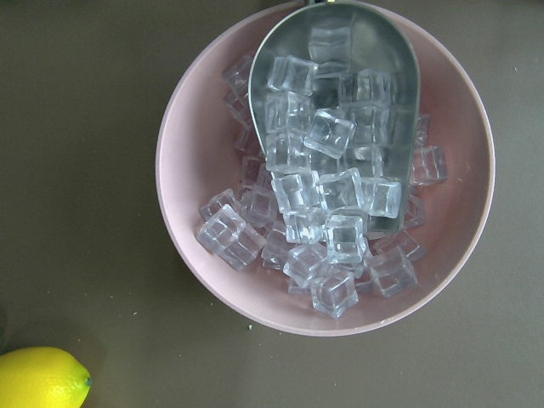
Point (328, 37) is 9 centimetres above the table.
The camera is 33 centimetres above the table.
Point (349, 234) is 10 centimetres above the table.
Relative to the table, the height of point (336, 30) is 9 centimetres.
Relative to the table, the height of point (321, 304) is 8 centimetres.
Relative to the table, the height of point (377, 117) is 9 centimetres.
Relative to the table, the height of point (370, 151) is 9 centimetres.
